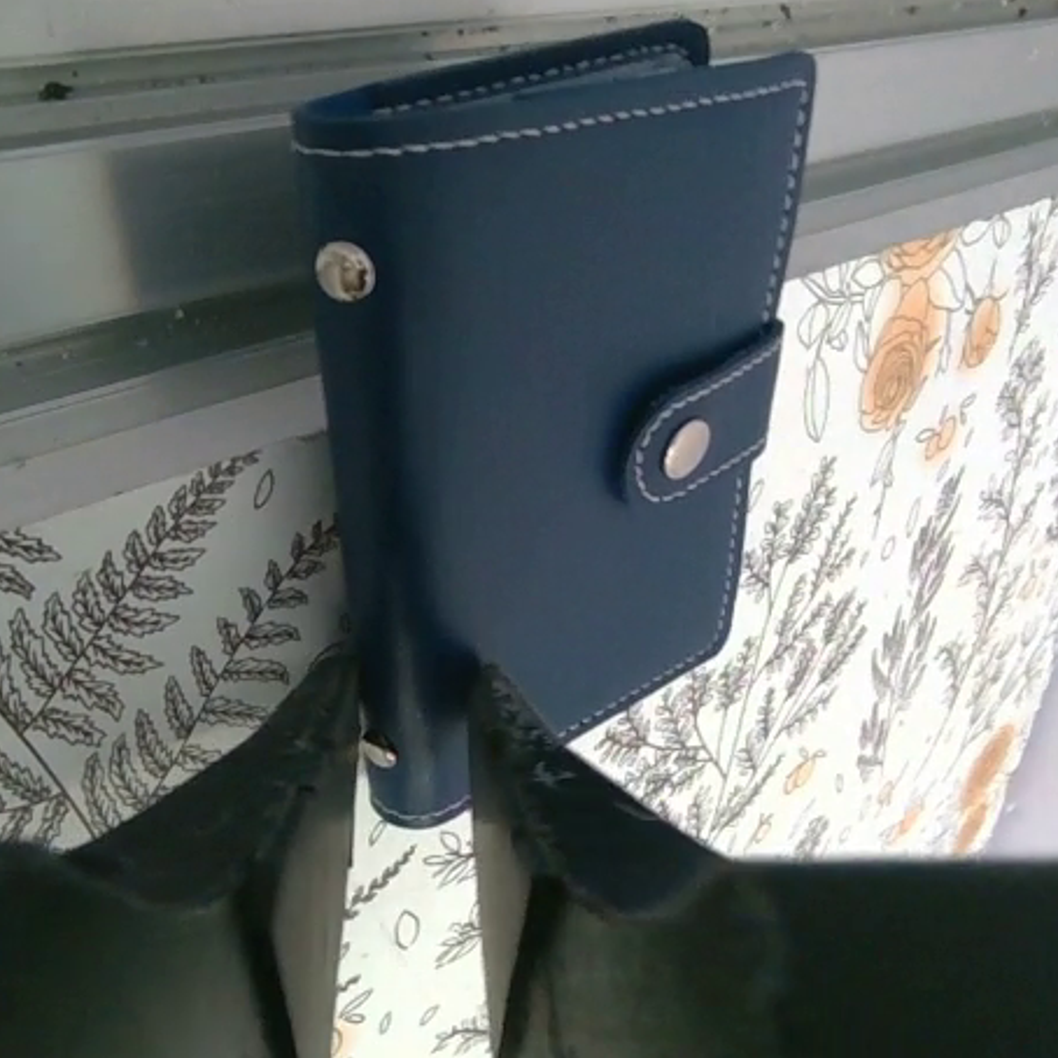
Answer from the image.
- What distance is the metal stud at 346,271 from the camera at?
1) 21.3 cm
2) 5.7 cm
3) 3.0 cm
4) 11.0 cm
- 4
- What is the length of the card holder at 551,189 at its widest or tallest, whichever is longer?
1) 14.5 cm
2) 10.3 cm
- 2
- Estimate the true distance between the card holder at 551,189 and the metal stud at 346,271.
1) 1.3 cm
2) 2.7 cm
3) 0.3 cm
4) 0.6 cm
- 2
